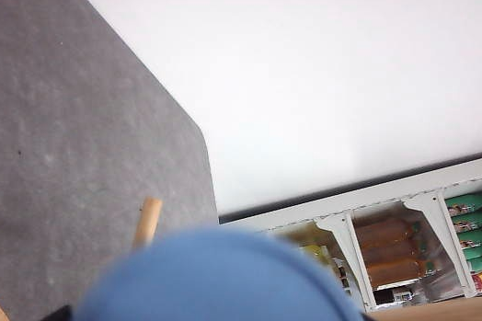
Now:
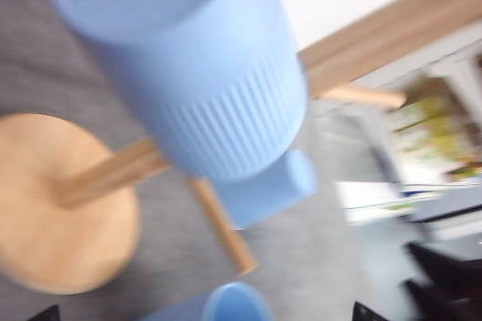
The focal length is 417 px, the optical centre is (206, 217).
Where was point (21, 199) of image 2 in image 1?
out of view
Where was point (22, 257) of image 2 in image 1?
out of view
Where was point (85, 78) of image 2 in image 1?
out of view
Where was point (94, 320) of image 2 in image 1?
out of view
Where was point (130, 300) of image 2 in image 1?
out of view
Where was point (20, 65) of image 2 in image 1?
out of view
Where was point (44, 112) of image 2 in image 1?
out of view
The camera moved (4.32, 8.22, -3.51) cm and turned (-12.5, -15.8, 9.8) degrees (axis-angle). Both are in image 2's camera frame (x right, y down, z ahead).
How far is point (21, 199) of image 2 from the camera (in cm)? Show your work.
Same point in image 1: out of view, so can't triangulate
Depth ≈ 31.2 cm
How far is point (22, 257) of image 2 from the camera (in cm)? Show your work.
Same point in image 1: out of view, so can't triangulate
Depth ≈ 30.1 cm
